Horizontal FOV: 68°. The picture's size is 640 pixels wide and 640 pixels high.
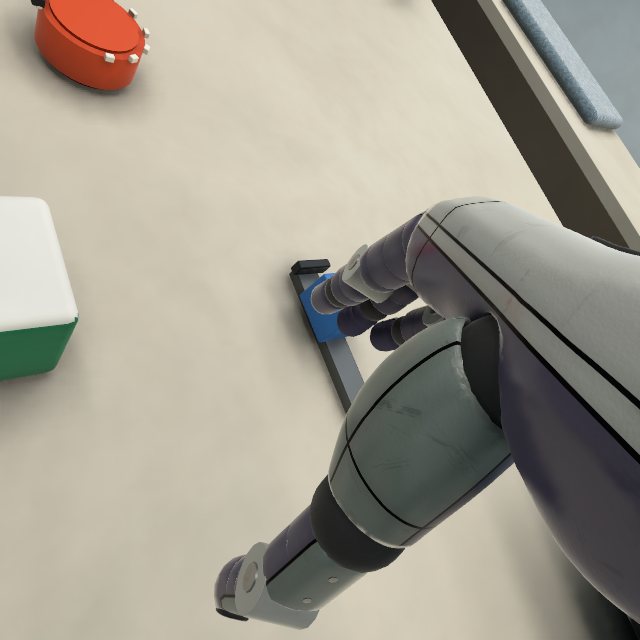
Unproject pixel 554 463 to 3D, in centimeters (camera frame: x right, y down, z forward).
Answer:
(3.1, 1.9, 6.2)

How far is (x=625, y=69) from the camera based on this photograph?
3.20 m

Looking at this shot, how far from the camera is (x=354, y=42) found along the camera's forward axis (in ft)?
2.84

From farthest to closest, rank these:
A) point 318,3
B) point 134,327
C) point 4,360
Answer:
1. point 318,3
2. point 134,327
3. point 4,360

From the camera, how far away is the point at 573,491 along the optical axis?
0.197 ft

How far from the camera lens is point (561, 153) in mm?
2017

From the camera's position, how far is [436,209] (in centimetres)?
12.2

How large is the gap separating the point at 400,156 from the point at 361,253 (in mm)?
669

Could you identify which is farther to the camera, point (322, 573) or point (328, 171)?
point (328, 171)

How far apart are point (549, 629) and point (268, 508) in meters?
0.36

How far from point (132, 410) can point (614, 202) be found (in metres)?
1.55

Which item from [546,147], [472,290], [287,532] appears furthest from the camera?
[546,147]

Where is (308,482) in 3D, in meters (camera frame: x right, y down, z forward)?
(-0.010, 0.144, 0.418)

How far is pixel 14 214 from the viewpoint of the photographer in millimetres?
279

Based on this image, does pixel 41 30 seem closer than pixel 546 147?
Yes

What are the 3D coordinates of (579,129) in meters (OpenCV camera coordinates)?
(0.845, -0.621, 1.541)

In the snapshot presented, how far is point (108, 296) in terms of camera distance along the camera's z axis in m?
0.39

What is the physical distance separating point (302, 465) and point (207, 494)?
92mm

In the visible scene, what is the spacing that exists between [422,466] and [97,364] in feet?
1.09

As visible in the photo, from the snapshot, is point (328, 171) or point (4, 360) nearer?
point (4, 360)

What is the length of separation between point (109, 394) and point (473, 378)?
0.33 metres

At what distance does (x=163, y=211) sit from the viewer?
1.493 ft

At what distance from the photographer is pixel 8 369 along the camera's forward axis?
29.9 cm
